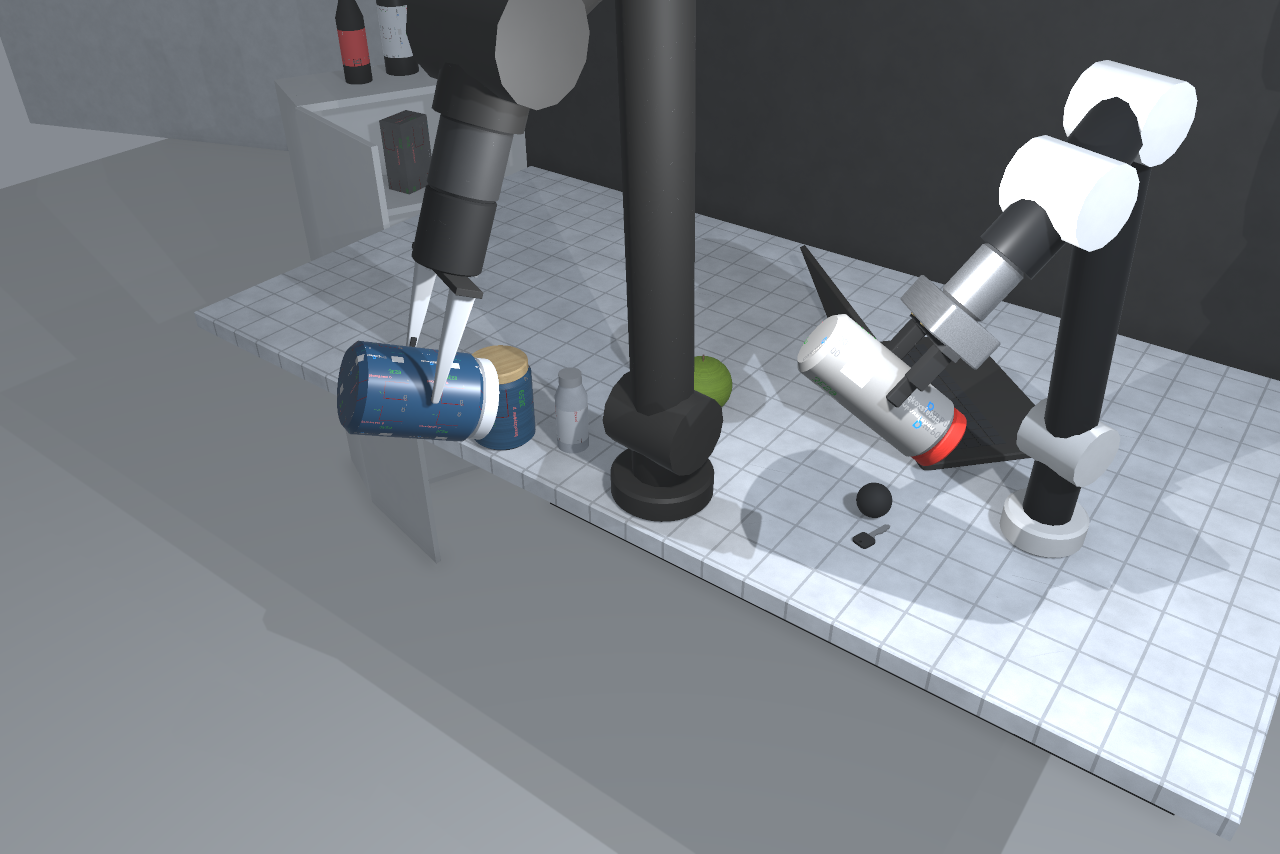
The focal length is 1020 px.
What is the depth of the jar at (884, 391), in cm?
89.2
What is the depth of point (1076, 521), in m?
1.18
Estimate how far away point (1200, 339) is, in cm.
153.4
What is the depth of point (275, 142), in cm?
501.0
